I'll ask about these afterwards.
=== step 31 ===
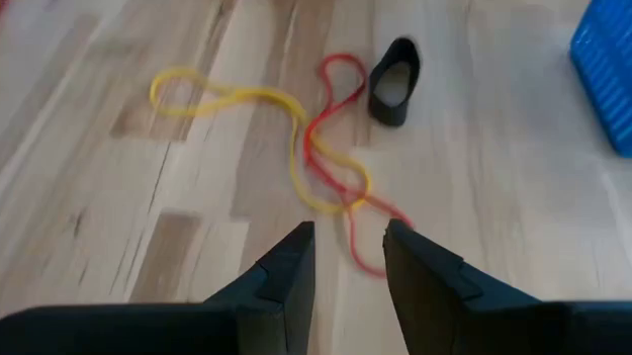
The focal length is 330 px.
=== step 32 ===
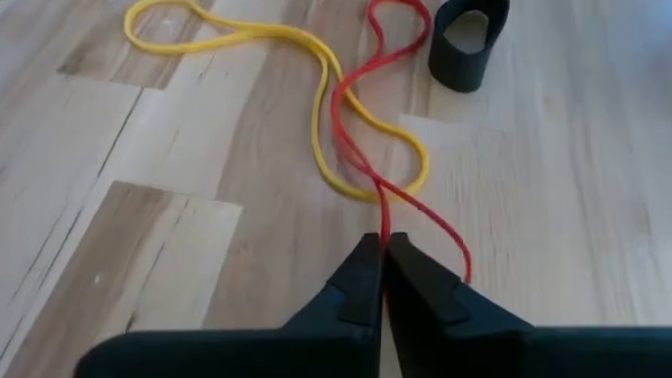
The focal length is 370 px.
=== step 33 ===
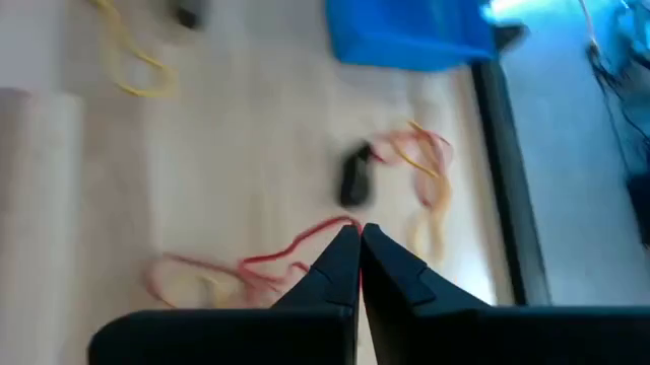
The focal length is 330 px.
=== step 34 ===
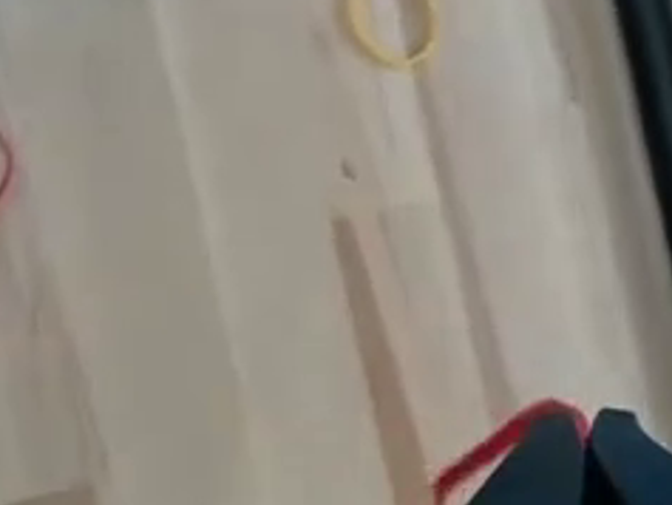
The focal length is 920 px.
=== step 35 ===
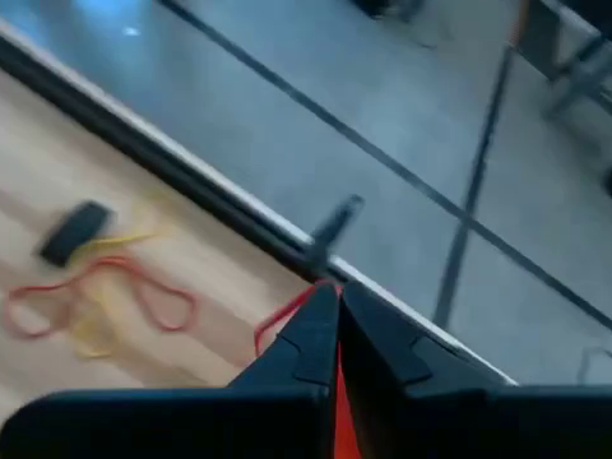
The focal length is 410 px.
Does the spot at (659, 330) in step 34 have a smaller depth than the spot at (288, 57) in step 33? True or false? False.
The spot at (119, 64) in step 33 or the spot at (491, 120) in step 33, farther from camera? The spot at (491, 120) in step 33.
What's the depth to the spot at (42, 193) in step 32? 10.7 centimetres.
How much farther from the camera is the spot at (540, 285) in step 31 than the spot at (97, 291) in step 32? 4.6 centimetres.
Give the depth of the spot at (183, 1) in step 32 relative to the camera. 14.0 centimetres.
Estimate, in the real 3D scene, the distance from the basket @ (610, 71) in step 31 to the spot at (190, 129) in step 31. 23.1 centimetres.
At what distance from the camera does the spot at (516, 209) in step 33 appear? 33.5 centimetres.
